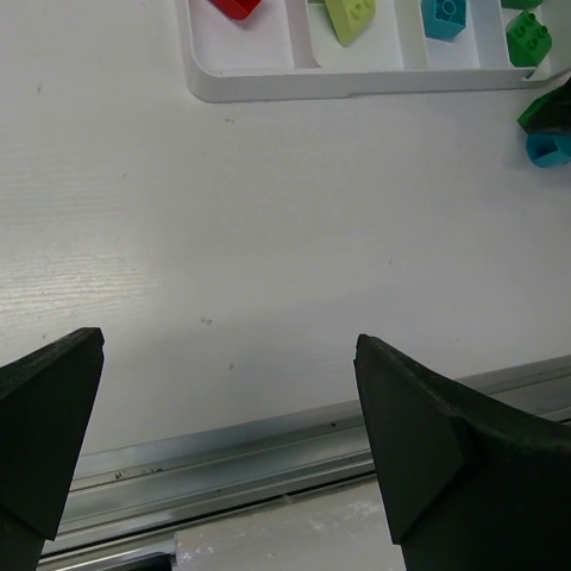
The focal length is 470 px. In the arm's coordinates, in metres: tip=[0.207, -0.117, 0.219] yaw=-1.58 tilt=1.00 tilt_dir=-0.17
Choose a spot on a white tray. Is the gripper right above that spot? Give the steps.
White tray: pixel (281, 54)
Where the gripper would land: (170, 336)
Gap right in the image ≈ 0.084 m
Gap up in the image ≈ 0.233 m
Image right, in the arm's axes = (cos(yaw), sin(yaw)) = (cos(-1.58), sin(-1.58)) = (-0.009, -1.000)
Image up, in the arm's axes = (-sin(yaw), cos(yaw)) = (1.000, -0.009)
Move = gap right × image right + gap up × image up = 0.084 × (-0.009, -1.000) + 0.233 × (1.000, -0.009) = (0.232, -0.086) m
Target = tip + move = (0.207, -0.117) + (0.232, -0.086) = (0.439, -0.203) m
Distance to move = √(0.232² + (-0.086)²) = 0.247 m
Lined up (within 0.02 m)? 0.247 ≥ 0.02, so no
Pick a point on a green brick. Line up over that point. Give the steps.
Green brick: pixel (528, 41)
Where the gripper would land: (170, 336)
Gap right in the image ≈ 0.309 m
Gap up in the image ≈ 0.266 m
Image right, in the arm's axes = (cos(yaw), sin(yaw)) = (cos(-1.58), sin(-1.58)) = (-0.009, -1.000)
Image up, in the arm's axes = (-sin(yaw), cos(yaw)) = (1.000, -0.009)
Move = gap right × image right + gap up × image up = 0.309 × (-0.009, -1.000) + 0.266 × (1.000, -0.009) = (0.263, -0.311) m
Target = tip + move = (0.207, -0.117) + (0.263, -0.311) = (0.470, -0.428) m
Distance to move = √(0.263² + (-0.311)²) = 0.407 m
Already lined up (within 0.02 m)? 0.407 ≥ 0.02, so no
